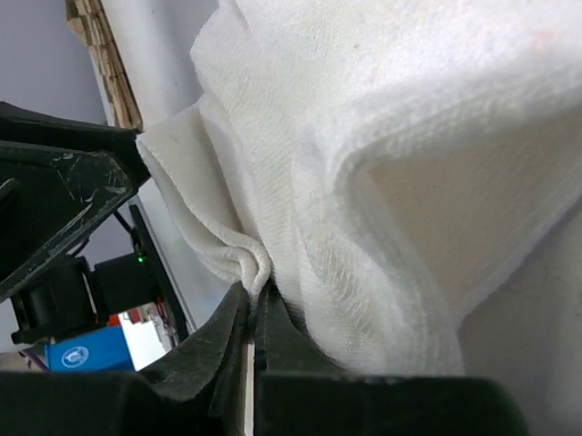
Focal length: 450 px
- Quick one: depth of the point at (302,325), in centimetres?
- roughly 11.5 centimetres
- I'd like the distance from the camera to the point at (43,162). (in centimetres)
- roughly 12.9 centimetres
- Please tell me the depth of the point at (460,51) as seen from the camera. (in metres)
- roughly 0.064 metres
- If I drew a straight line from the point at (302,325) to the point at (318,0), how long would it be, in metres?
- roughly 0.075 metres
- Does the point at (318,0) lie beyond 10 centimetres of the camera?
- no
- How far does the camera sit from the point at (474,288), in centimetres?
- roughly 7.4 centimetres
